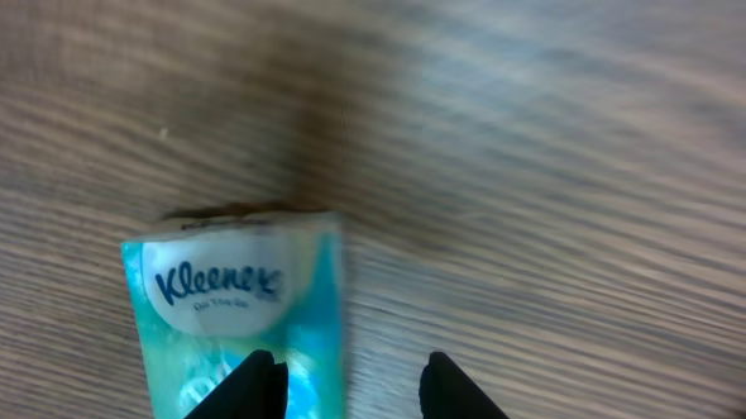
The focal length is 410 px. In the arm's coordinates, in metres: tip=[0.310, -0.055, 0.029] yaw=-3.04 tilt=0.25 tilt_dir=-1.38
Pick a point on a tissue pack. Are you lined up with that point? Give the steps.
Tissue pack: at (234, 318)
Going straight down, the gripper lands at: (340, 341)
Gap right in the picture ≈ -0.026 m
Gap up in the picture ≈ 0.010 m
Picture right, in the arm's axes = (cos(yaw), sin(yaw)) = (cos(-3.04), sin(-3.04)) = (-0.995, -0.101)
Picture up, in the arm's axes = (-sin(yaw), cos(yaw)) = (0.101, -0.995)
Move = gap right × picture right + gap up × picture up = -0.026 × (-0.995, -0.101) + 0.010 × (0.101, -0.995) = (0.027, -0.007) m
Goal = tip + move = (0.310, -0.055) + (0.027, -0.007) = (0.337, -0.062) m
Length of the move = √(0.027² + (-0.007)²) = 0.028 m
Lined up (within 0.02 m)? 0.028 ≥ 0.02, so no
